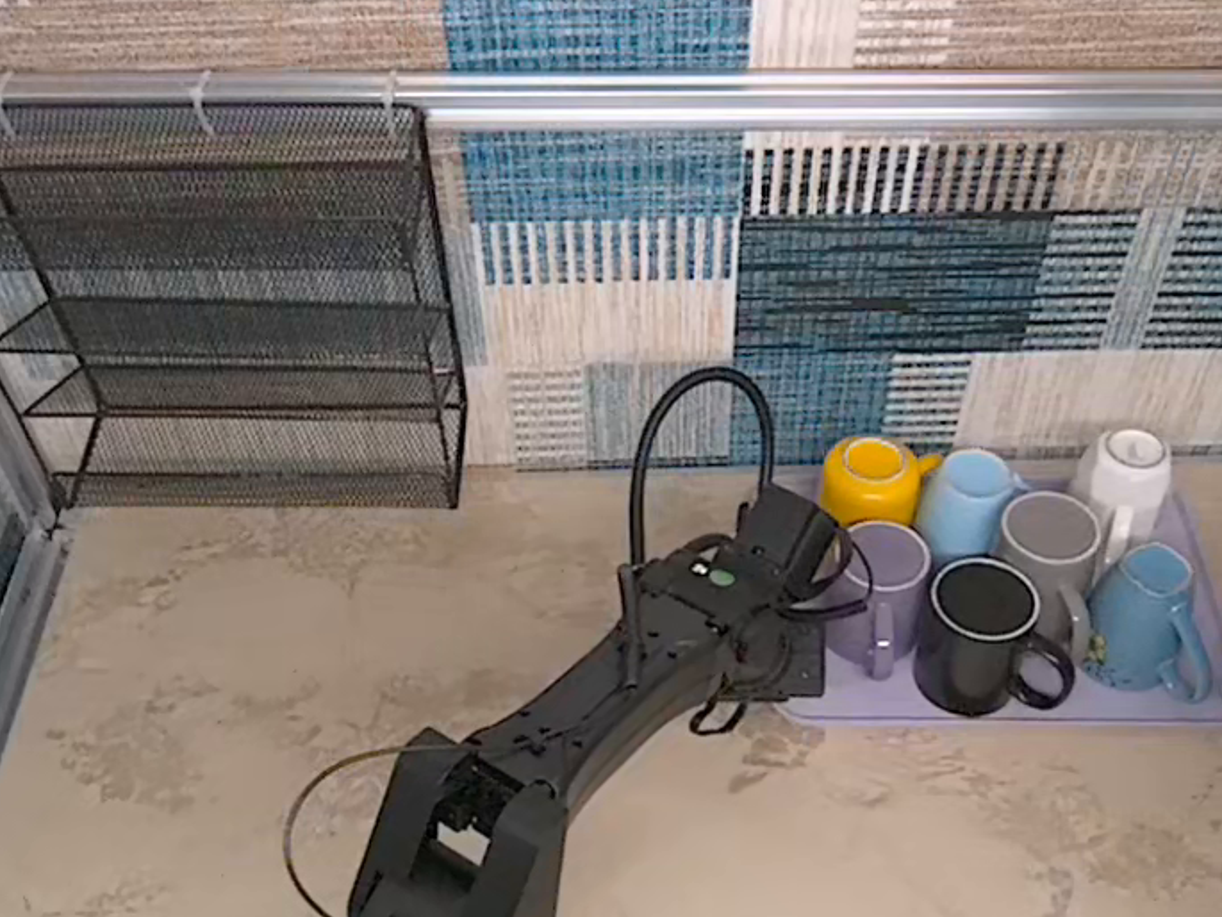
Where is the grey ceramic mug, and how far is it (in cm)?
(1058, 537), 103.0 cm
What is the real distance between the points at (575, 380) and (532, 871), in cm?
64.1
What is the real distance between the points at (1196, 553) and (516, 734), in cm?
71.6
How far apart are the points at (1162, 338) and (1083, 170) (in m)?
0.198
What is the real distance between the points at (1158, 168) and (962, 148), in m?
0.156
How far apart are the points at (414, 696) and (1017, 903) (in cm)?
48.9
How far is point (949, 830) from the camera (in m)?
1.004
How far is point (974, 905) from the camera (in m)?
0.959
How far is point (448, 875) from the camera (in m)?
0.690
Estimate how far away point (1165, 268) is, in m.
1.125
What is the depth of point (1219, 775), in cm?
103.6
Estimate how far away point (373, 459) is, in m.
1.250
